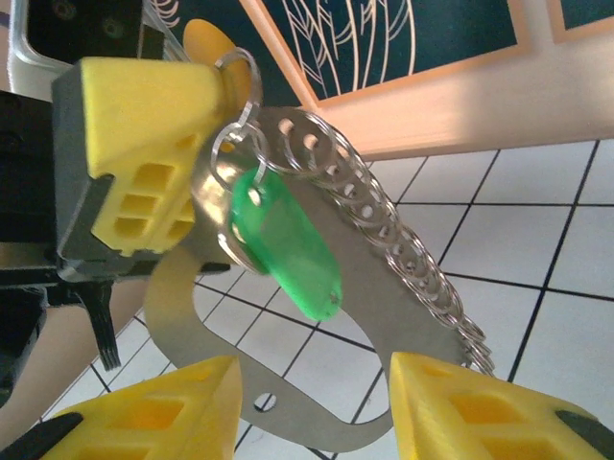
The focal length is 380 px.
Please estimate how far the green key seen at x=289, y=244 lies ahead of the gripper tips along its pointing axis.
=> About 2.4 cm, forward only.
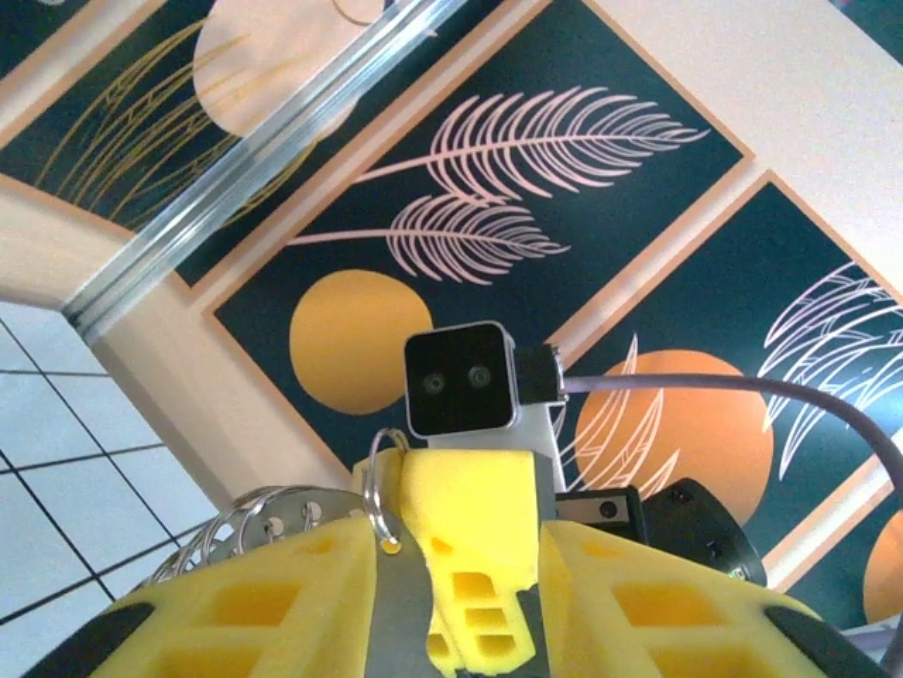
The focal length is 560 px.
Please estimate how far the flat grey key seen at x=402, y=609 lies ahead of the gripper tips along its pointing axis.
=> About 1.7 cm, forward only.
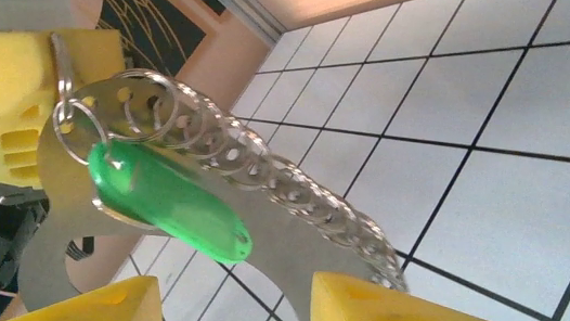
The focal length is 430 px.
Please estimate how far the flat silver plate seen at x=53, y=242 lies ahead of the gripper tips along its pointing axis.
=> About 2.5 cm, forward only.
